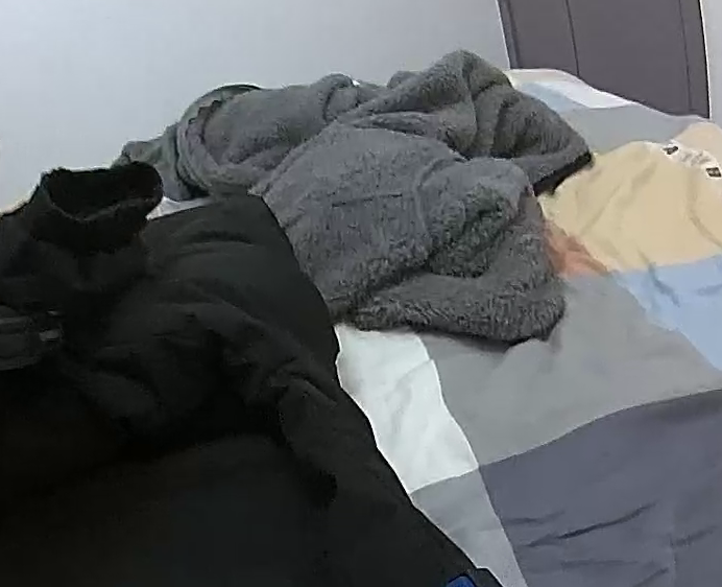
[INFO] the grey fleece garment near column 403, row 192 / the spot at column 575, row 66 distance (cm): 147.2
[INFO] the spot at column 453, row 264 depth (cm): 43.8
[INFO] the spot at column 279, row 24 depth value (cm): 176.4
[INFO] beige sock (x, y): no beige sock visible
